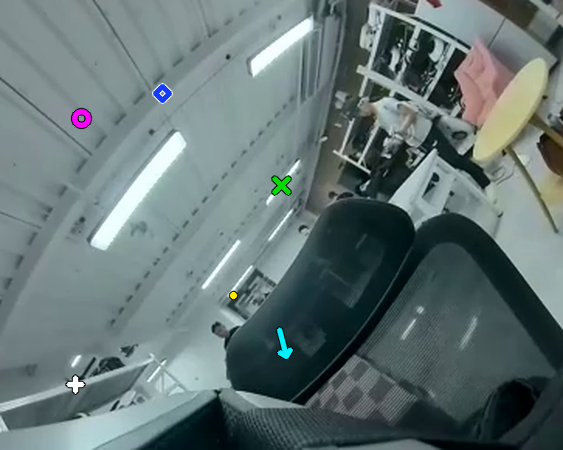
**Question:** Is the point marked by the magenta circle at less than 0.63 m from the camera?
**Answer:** No.

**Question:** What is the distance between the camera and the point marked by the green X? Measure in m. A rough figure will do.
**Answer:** It's about 4.5 m away.

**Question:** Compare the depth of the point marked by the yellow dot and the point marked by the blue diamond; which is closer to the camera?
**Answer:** It looks like the point marked by the blue diamond is nearer.

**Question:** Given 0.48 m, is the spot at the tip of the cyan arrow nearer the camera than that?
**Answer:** Yes.

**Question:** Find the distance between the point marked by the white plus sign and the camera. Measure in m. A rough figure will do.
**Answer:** It's 1.0 m away.

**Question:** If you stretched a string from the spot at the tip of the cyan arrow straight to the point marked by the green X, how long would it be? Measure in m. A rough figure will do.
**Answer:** Looks like 4.3 m.

